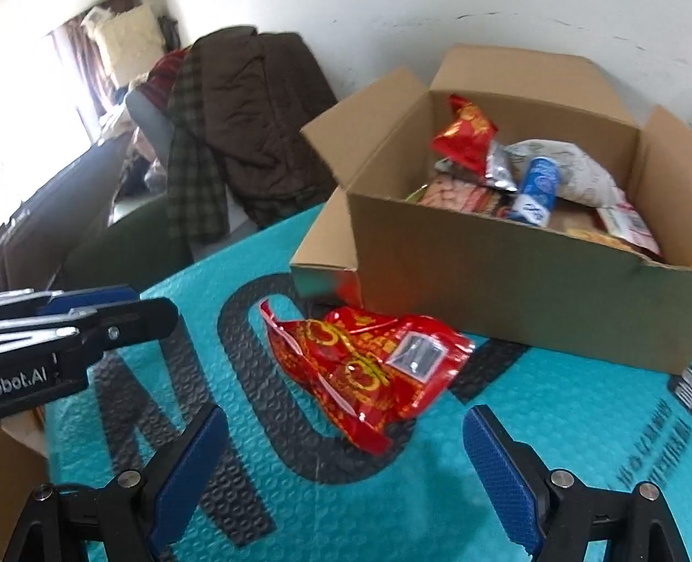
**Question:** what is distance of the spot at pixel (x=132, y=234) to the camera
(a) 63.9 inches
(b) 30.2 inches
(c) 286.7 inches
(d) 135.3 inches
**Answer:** b

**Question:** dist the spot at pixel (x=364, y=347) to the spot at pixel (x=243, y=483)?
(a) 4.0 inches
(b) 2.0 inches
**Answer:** a

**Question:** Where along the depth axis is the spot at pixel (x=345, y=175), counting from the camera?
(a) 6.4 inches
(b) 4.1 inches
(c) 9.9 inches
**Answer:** a

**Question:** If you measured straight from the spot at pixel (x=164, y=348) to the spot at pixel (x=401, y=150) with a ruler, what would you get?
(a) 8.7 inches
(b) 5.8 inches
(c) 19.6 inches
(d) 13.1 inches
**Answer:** a

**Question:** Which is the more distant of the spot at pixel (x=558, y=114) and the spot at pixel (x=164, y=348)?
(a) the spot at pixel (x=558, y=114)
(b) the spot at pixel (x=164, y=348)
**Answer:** a

